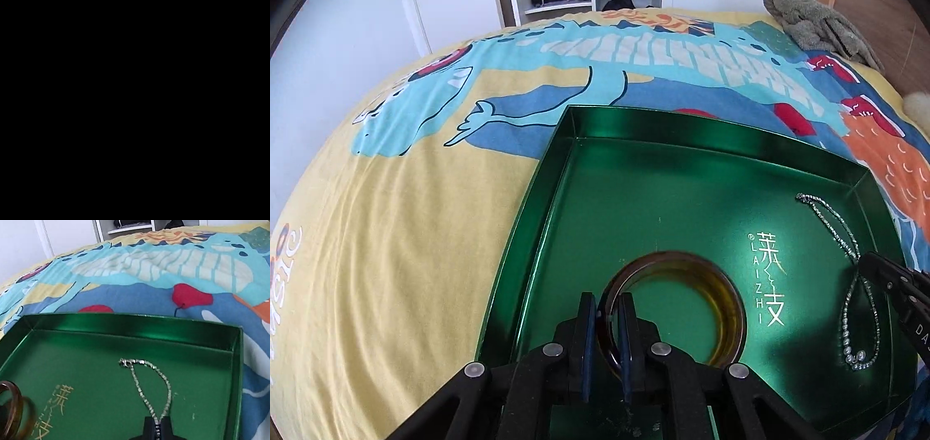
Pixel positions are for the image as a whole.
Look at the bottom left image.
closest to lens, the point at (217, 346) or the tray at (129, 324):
point at (217, 346)
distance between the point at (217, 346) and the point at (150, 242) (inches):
20.5
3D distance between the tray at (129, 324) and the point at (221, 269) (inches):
8.5
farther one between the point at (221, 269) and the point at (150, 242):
point at (150, 242)
